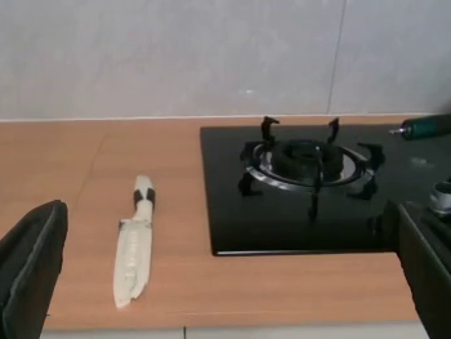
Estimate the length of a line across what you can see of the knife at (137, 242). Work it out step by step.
True size ≈ 4.2 cm
Edges: (118, 240), (151, 244)
Size in the image = sqrt((151 - 118)^2 + (244 - 240)^2) = 33 px
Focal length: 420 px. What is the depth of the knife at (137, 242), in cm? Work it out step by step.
Distance from the camera = focal length * true size / size in the image = 420 * 4.2 / 33 = 53.5 cm
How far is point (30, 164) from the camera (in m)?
0.731
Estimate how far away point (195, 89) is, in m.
0.896
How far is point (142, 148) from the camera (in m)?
0.778
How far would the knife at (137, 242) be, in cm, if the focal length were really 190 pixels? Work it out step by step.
Distance from the camera = focal length * true size / size in the image = 190 * 4.2 / 33 = 24.2 cm
